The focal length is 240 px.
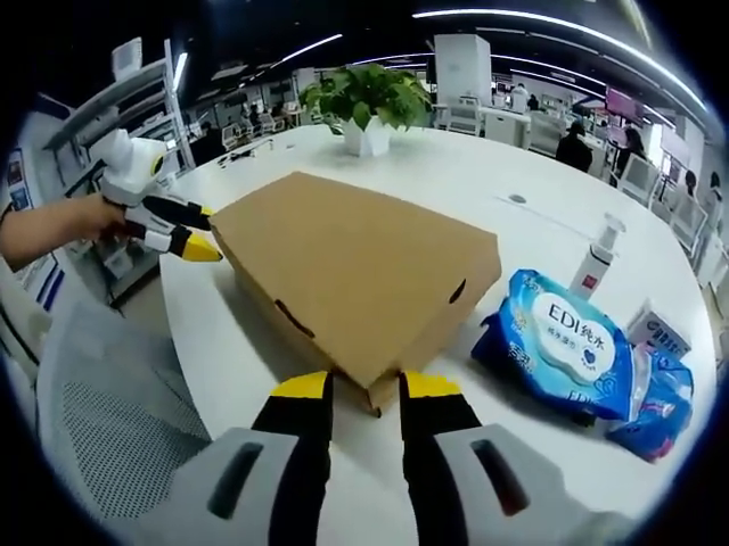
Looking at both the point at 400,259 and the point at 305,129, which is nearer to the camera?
the point at 400,259

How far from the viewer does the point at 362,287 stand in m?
0.149

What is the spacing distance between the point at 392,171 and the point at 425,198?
17.3 cm

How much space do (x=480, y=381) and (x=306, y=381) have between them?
0.153m

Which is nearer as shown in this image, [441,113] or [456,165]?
[456,165]

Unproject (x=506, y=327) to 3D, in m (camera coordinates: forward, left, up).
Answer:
(0.155, -0.107, -0.044)

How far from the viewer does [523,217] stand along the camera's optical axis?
1.157 ft

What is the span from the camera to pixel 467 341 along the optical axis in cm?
20.3

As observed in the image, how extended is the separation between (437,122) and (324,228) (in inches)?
149.70

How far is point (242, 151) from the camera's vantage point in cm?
109.9

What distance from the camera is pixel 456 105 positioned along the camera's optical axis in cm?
247.2

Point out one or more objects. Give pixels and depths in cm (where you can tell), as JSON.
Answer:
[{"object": "plant", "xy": [370, 97], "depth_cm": 50.8}, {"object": "little pump bottle", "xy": [598, 256]}, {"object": "box", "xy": [353, 267], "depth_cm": 16.3}, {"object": "small carton", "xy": [661, 330]}]

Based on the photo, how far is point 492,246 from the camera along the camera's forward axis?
16.7 centimetres

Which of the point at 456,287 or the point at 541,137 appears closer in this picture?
the point at 456,287

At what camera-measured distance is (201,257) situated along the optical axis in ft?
0.718

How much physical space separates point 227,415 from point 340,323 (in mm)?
157

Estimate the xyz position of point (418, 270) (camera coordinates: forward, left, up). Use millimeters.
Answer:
(153, -35, -1)

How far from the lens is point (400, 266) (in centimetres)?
15.8
